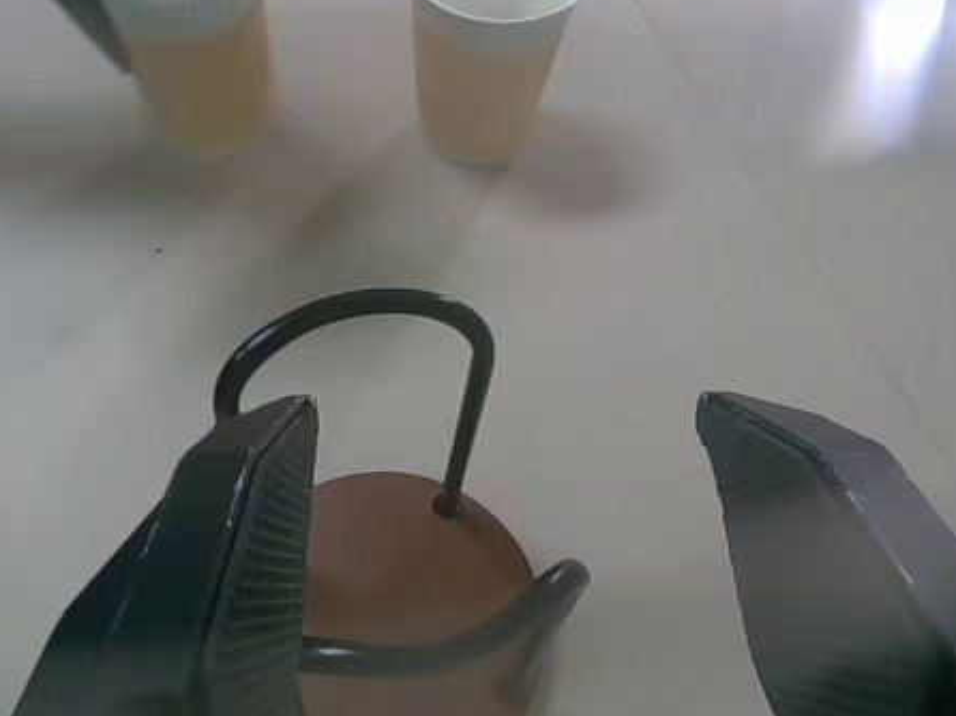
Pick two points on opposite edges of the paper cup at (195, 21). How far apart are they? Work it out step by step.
Real size ≈ 5.8 cm
Edge pixels: (117, 29), (264, 15)
Apparent size = sqrt((264 - 117)^2 + (29 - 15)^2) = 148 px
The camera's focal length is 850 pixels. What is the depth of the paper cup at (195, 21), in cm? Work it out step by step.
Distance = focal length * real size / apparent size = 850 * 5.8 / 148 = 33.3 cm
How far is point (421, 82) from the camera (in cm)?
38.2
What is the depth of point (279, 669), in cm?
7.9
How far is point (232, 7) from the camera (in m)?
0.323
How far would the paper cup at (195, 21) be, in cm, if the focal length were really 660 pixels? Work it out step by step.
Distance = focal length * real size / apparent size = 660 * 5.8 / 148 = 25.9 cm
